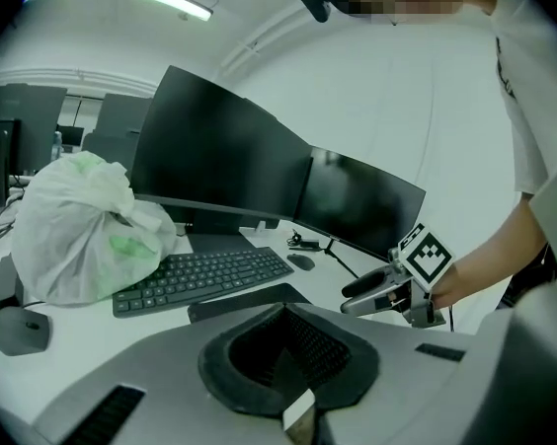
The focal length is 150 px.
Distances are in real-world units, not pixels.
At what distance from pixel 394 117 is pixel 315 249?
0.856 meters

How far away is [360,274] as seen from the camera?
1.919 ft

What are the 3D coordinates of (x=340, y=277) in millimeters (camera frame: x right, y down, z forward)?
(234, 209, 517)

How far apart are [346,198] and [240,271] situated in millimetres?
519

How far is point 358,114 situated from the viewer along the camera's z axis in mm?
750

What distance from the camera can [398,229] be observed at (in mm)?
535

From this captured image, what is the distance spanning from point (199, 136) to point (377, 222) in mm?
694

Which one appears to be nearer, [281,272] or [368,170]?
[281,272]

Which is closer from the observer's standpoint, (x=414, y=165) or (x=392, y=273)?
(x=392, y=273)

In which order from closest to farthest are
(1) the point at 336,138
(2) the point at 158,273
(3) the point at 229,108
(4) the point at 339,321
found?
(4) the point at 339,321
(2) the point at 158,273
(3) the point at 229,108
(1) the point at 336,138

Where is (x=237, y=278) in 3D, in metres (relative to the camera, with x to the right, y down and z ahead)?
(-0.092, 0.126, 0.314)

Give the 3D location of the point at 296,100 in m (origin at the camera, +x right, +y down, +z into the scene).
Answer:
(0.155, -1.098, 1.123)

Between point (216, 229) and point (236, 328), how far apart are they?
1.602 ft

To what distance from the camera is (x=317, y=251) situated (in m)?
0.707

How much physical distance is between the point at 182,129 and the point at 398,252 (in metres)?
0.490

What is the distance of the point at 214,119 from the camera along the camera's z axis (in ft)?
1.041

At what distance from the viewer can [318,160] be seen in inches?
25.20

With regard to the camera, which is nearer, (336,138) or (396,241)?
(396,241)

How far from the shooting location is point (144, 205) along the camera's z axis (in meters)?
0.251

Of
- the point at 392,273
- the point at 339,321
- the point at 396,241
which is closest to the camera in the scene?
the point at 339,321

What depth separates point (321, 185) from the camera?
25.33 inches

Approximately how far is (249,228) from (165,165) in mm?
462

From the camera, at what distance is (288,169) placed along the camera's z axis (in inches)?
20.78
